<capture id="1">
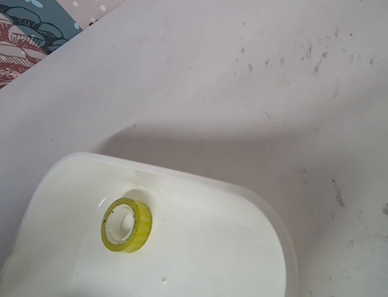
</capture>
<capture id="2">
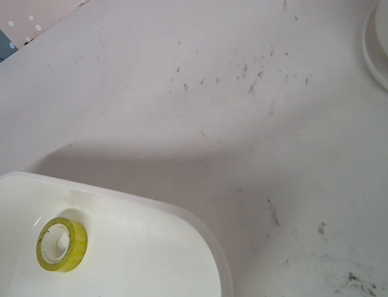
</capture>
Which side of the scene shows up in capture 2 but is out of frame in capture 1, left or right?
right
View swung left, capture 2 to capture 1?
yes
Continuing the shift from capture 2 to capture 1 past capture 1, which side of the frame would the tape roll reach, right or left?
right
